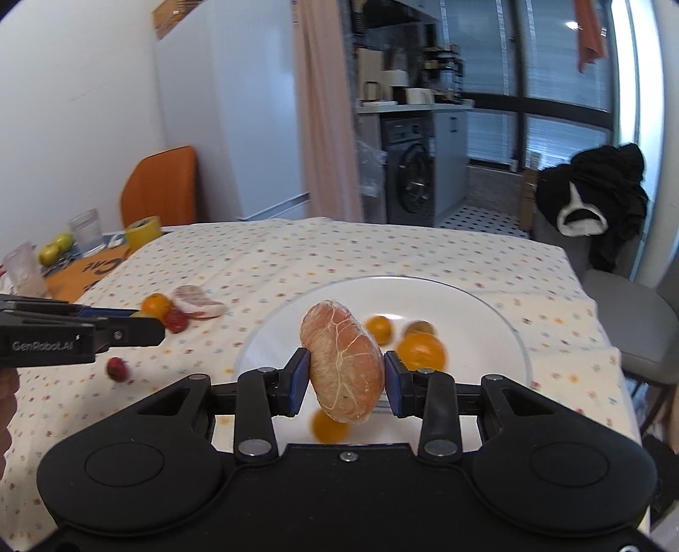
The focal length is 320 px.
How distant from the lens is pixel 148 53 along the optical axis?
35.89 inches

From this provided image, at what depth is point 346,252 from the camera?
1.391 feet

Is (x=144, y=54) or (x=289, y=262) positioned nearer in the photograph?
(x=289, y=262)

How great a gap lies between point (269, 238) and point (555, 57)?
101.86 inches

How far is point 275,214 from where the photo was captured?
114.2 cm

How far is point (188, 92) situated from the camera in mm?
907

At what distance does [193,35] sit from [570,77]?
2454 mm

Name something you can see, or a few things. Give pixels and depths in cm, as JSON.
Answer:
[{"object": "peeled pink pomelo segment", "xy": [341, 366], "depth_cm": 12.8}]

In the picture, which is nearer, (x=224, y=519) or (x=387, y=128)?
(x=224, y=519)

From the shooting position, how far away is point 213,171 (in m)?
1.01

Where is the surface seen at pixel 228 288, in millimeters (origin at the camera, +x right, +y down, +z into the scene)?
(-149, 9, 374)

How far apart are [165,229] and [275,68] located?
0.74 m

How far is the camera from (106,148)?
3.120ft

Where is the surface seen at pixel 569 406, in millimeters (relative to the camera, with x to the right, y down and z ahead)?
(167, 94, 183)

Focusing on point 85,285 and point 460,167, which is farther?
point 460,167

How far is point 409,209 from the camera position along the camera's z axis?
182.9cm

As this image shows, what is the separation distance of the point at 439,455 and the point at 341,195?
1.29 meters

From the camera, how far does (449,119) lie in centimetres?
198.6
